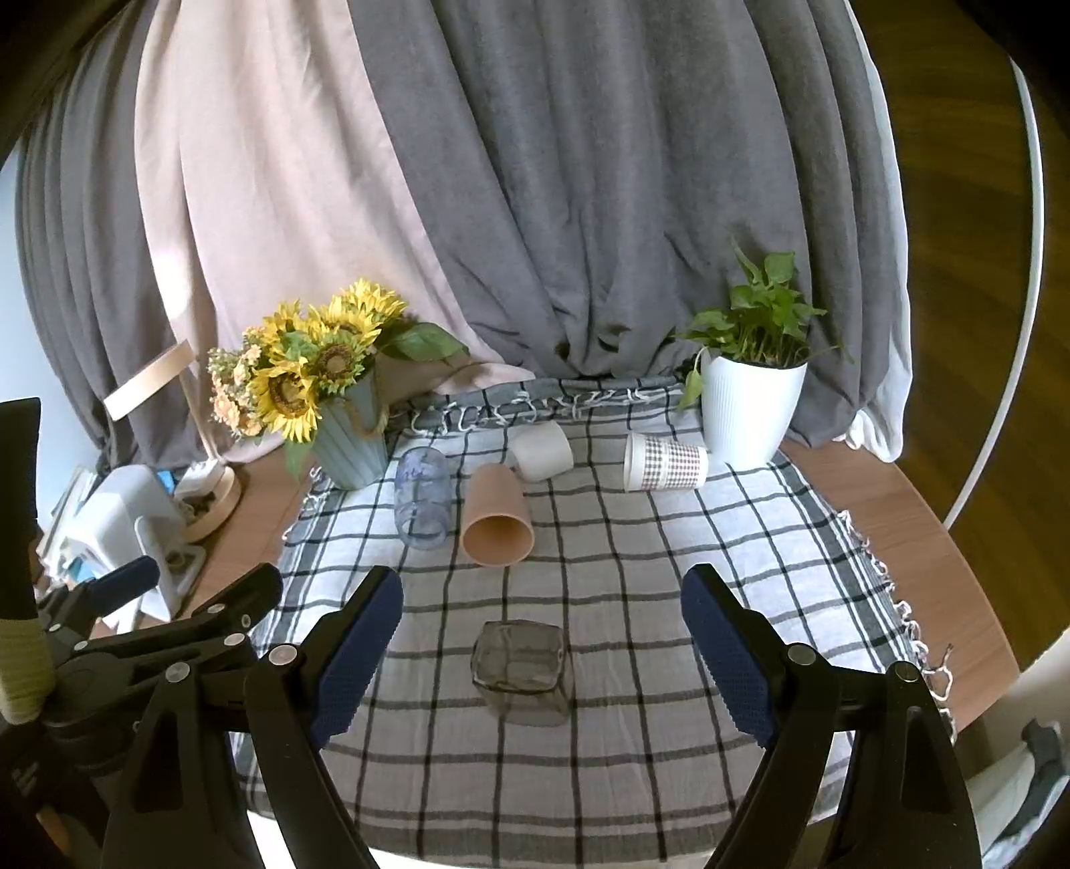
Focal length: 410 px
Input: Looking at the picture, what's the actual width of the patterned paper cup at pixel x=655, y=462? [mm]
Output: 57 mm
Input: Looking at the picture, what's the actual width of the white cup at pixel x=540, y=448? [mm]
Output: 68 mm
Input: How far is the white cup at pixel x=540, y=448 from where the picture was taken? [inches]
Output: 19.4 in
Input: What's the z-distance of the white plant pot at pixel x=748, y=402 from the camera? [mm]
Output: 431 mm
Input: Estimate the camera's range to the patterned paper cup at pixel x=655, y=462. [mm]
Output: 448 mm
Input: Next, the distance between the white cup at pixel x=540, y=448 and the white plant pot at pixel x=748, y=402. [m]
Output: 0.254 m
